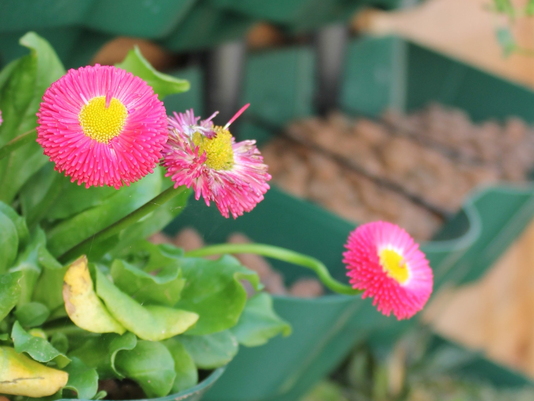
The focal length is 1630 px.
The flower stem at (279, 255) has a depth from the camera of 560 mm.
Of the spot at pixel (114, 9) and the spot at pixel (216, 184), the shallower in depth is the spot at pixel (216, 184).
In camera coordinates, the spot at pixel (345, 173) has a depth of 828 mm.
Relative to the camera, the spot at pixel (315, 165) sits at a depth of 822 mm.
